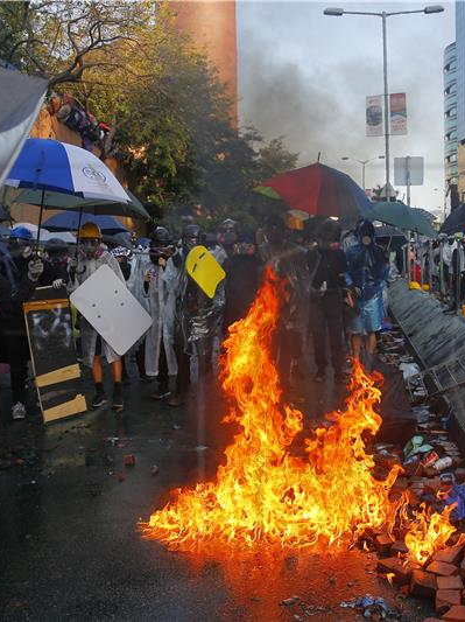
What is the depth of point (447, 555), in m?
3.96
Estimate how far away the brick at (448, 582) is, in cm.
366.1
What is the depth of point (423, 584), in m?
3.67
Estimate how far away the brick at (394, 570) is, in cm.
388.7
